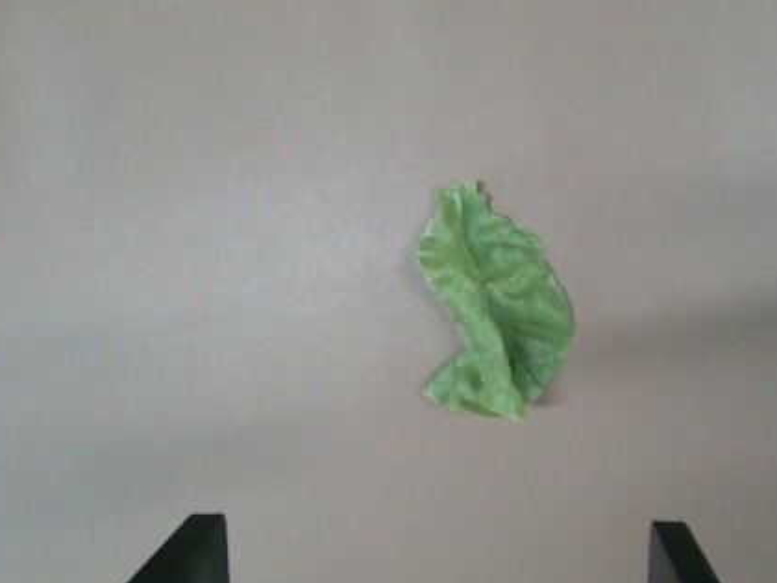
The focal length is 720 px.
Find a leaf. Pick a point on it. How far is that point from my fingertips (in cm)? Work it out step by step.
Where the fingertips would meet: at (439, 556), depth ~ 16.4 cm
Leaf: at (485, 267), depth ~ 43.4 cm
Ahead = object depth - fingertip depth = 43.4 - 16.4 = 27.0 cm
Right of the fingertips ~ 1.1 cm
Down from the fingertips ~ -7.3 cm
Total distance = sqrt(ahead**2 + right**2 + down**2) = sqrt(27.0**2 + 1.1**2 + (-7.3)**2) = 28.0 cm
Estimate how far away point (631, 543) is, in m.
0.45
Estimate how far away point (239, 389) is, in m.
0.46
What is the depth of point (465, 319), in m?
0.44
